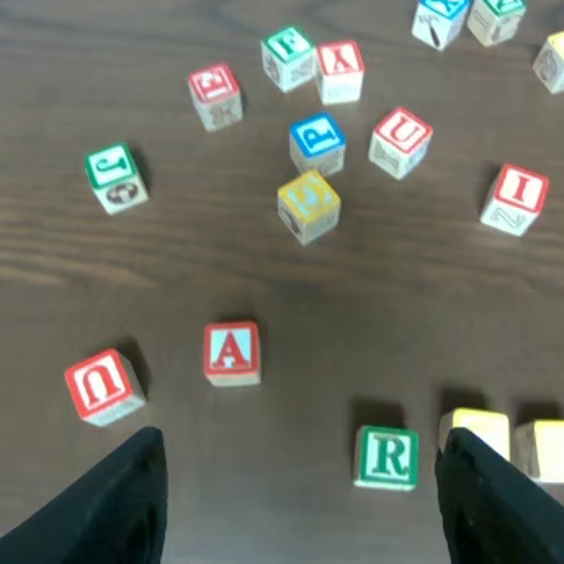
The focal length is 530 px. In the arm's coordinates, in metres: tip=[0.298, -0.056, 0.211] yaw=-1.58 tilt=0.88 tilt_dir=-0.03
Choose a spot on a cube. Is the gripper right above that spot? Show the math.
Cube: pixel (231, 352)
Where the gripper would land: (284, 491)
Offset right in the image ≈ -0.031 m
Offset up in the image ≈ 0.071 m
Image right, in the arm's axes = (cos(yaw), sin(yaw)) = (cos(-1.58), sin(-1.58)) = (-0.009, -1.000)
Image up, in the arm's axes = (-sin(yaw), cos(yaw)) = (1.000, -0.009)
Move = offset right * image right + offset up * image up = -0.031 * (-0.009, -1.000) + 0.071 * (1.000, -0.009) = (0.071, 0.030) m
New position = tip + move = (0.298, -0.056) + (0.071, 0.030) = (0.369, -0.026) m
Distance to move = sqrt(0.071^2 + 0.030^2) = 0.077 m
Lined up (within 0.02 m)? 0.077 >= 0.02, so no
